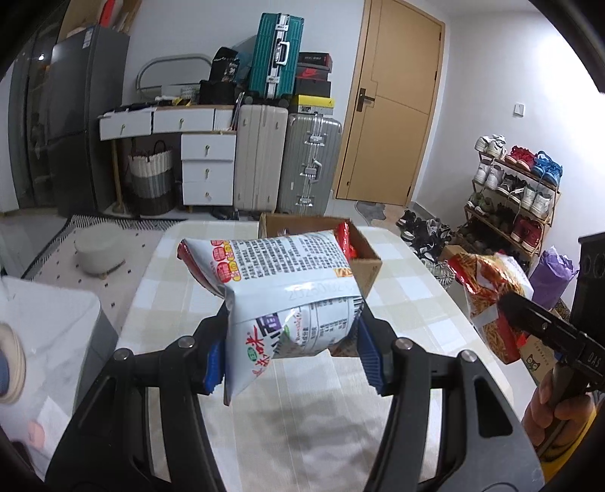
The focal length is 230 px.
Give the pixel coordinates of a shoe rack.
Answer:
(518, 189)

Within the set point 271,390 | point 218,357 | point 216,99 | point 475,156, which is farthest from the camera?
point 475,156

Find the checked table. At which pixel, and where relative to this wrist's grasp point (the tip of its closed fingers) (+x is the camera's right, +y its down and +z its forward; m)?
(177,302), offset (-0.216, 0.084, 0.248)

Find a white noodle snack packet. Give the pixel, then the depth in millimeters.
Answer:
(280, 280), 99 millimeters

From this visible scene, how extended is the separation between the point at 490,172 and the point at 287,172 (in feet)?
4.907

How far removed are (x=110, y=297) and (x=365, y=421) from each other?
3.697 ft

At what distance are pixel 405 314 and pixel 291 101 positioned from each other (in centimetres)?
146.6

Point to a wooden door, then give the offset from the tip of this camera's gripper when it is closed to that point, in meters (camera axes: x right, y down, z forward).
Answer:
[393,106], offset (0.967, -1.333, 1.759)

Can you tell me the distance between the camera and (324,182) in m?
1.578

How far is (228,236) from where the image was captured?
0.590 meters

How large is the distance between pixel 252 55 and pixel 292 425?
70.37 inches

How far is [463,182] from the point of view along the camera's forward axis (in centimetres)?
180.1

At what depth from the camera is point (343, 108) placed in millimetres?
1830

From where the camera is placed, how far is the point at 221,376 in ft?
0.258

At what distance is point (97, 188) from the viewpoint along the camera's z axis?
127.0 cm

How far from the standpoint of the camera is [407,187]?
243.9 centimetres

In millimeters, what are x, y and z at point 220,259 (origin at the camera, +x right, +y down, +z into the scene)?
(-34, 10, 101)

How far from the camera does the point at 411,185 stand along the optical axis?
2.436 meters

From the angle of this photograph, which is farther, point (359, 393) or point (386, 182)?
point (386, 182)

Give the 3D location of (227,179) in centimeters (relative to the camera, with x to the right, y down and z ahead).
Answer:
(-45.2, -38.9, 147.9)

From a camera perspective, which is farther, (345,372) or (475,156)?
(475,156)
